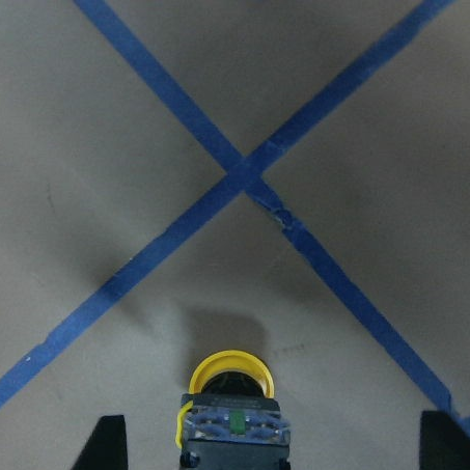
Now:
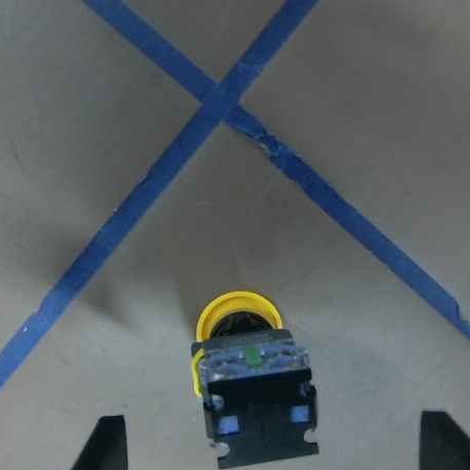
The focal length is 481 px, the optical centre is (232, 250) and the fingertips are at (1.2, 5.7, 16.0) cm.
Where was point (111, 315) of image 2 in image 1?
[110, 358]
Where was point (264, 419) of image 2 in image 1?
out of view
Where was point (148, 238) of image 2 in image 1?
[158, 288]
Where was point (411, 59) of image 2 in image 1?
[429, 157]
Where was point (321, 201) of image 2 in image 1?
[326, 277]
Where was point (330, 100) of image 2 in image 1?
[347, 185]
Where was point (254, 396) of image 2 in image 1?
[229, 461]
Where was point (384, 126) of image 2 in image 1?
[395, 216]
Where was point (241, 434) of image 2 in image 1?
out of view
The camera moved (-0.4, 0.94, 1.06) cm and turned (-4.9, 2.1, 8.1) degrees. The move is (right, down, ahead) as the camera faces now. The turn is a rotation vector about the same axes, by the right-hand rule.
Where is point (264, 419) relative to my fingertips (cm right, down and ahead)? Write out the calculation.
Same point in image 1: out of view, so can't triangulate
Depth ≈ 15.0 cm
Right of the camera = (x - centre x) × depth / focal length = (264 - 232) × 15.0 / 481 = 1.0 cm
Down from the camera = (y - centre y) × depth / focal length = (419 - 250) × 15.0 / 481 = 5.3 cm
Offset = (right, down, depth) - fingertips = (1.0, 5.3, 15.0) - (1.2, 5.7, 16.0) = (-0.2, -0.4, -1.0) cm
Would the fingertips close on that exact spot? yes
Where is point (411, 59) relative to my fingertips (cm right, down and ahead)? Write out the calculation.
Same point in image 1: (429, 157)
Lens distortion: small
Without the rotation = (429, 157) rotated by (4.9, -2.1, -8.1) degrees = (395, 89)
Parallax in y = 89 - 59 = 30 px
Pixels from centre = 89 - 250 = -161 px
Depth = (focal length × move down - pixels from centre × move ahead) / parallax = (481 × 0.94 - (-161) × 1.06) / 30 = (452.14 - (-170.66)) / 30 = 622.8 / 30 = 20.8 cm
Right of the camera = (x - centre x) × depth / focal length = (411 - 232) × 20.8 / 481 = 7.7 cm
Down from the camera = (y - centre y) × depth / focal length = (59 - 250) × 20.8 / 481 = -8.3 cm
Offset = (right, down, depth) - fingertips = (7.7, -8.3, 20.8) - (1.2, 5.7, 16.0) = (6.5, -14.0, 4.8) cm
Would the fingertips close on that exact spot? no
